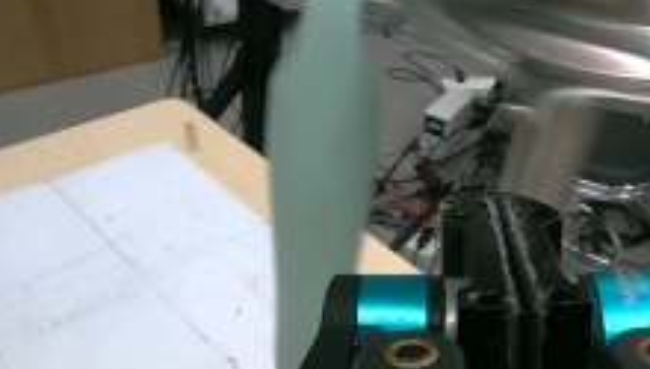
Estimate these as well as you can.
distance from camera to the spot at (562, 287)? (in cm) 7.8
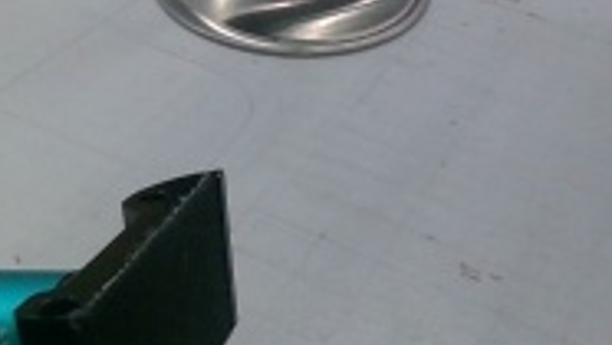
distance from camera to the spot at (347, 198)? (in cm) 28.4
